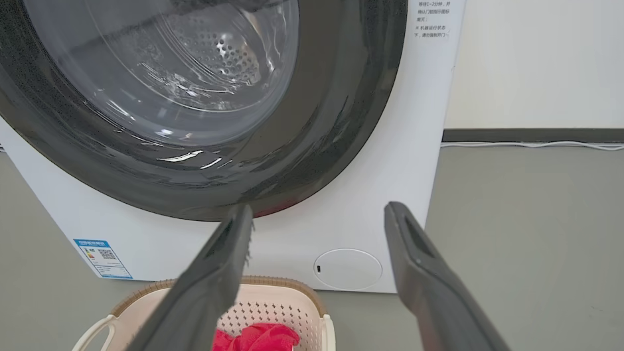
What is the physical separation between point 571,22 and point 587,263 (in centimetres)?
51.5

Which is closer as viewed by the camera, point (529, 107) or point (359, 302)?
point (359, 302)

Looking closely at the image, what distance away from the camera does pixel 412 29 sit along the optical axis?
295 millimetres

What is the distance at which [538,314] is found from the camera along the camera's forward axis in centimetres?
52.6

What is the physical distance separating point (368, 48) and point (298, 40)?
0.212 ft

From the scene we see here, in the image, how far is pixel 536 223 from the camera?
2.194 feet

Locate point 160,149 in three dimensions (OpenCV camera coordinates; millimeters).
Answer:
(-190, -32, 408)

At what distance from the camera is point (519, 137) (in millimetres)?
890

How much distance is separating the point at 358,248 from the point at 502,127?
640mm

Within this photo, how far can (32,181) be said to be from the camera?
48.2cm

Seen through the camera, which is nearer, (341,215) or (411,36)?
(411,36)

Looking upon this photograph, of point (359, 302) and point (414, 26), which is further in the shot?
point (359, 302)

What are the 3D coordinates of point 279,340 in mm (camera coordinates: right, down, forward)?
(-41, 210, 423)

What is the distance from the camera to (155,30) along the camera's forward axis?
0.35m

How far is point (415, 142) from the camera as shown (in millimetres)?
364

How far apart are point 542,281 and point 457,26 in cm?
50.4

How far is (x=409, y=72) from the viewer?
319 mm

